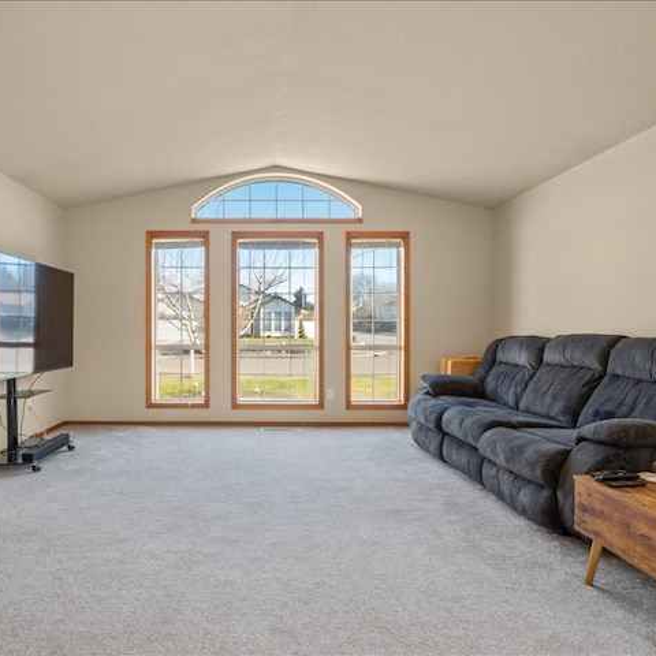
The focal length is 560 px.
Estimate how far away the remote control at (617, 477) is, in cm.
233.8
